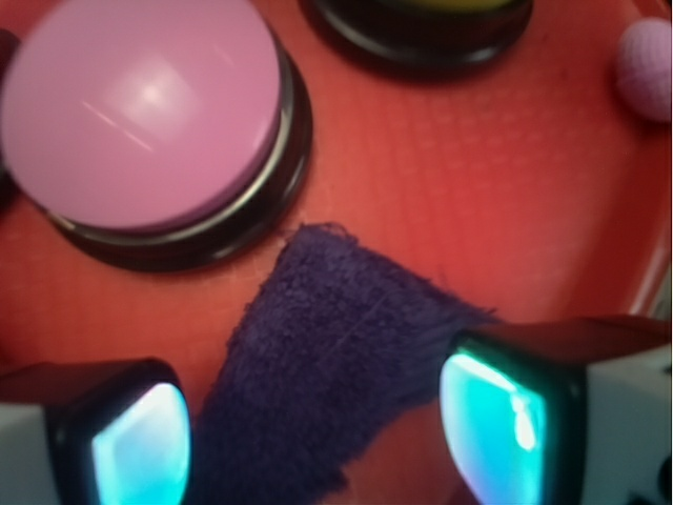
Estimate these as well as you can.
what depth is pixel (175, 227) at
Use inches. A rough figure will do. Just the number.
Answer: 3
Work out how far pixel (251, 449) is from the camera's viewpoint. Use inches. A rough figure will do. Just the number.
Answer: 3
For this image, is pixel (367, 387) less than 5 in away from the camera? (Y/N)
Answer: Y.
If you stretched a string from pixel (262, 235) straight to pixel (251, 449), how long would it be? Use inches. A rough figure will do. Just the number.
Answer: 2
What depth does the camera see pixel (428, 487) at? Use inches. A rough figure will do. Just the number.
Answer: 4
